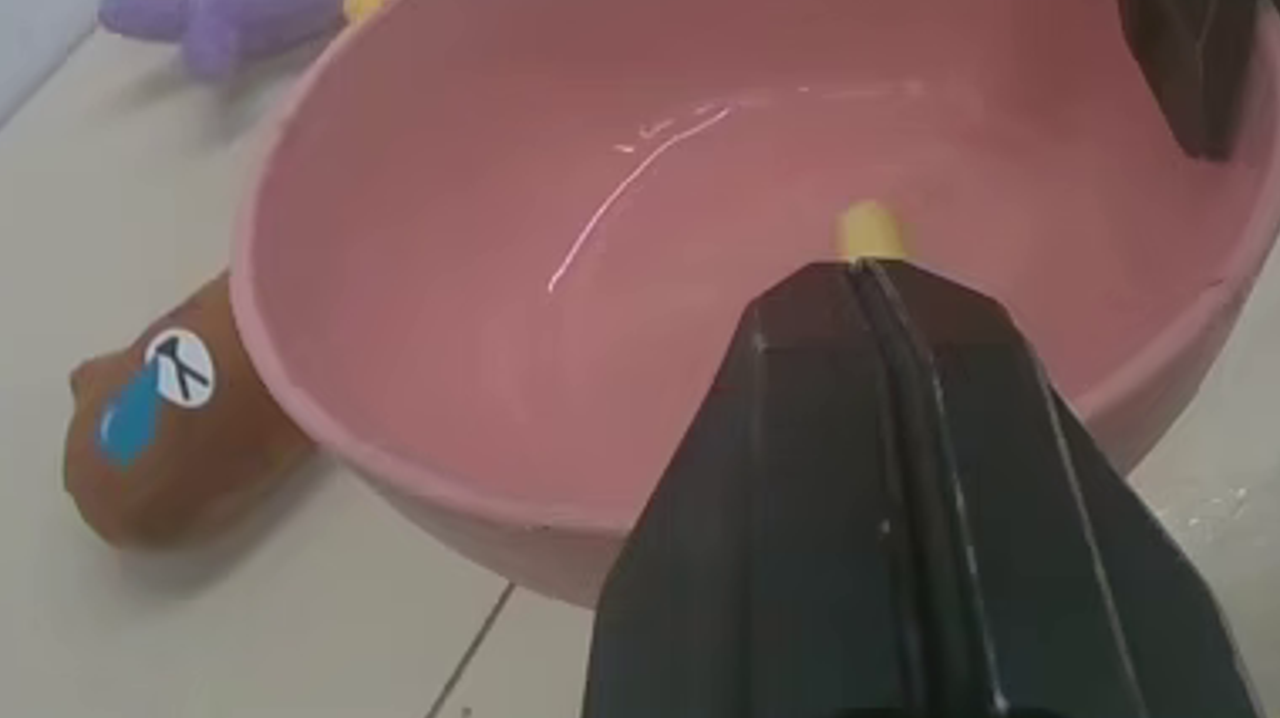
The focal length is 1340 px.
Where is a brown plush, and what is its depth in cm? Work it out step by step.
Location: (166, 466)
Edges: (128, 346), (221, 529)
Size in the image = sqrt((221 - 128)^2 + (529 - 346)^2) = 205 px
Real size ≈ 6.2 cm
Depth = focal length * real size / size in the image = 1340 * 6.2 / 205 = 40.5 cm
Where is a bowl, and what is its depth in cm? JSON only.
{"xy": [533, 190], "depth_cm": 19.8}
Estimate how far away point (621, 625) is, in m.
0.06
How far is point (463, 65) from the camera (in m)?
0.20
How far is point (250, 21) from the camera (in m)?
0.55
